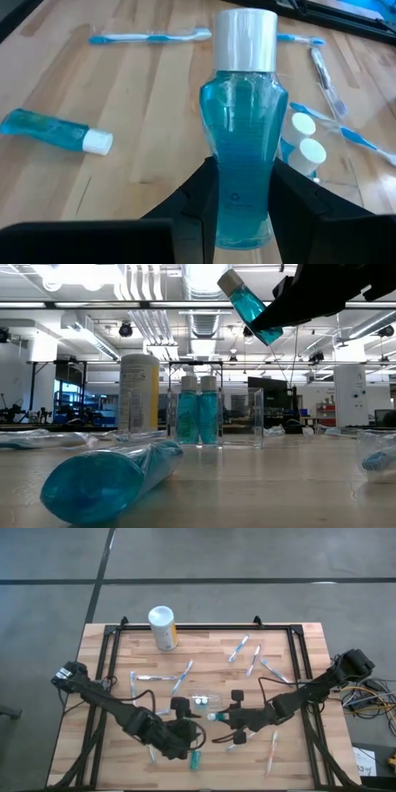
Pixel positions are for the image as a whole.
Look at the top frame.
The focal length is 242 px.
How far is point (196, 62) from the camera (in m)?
0.362
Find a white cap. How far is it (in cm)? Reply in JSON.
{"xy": [245, 40], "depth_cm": 7.6}
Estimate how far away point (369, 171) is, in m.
0.317
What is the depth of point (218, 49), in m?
0.082
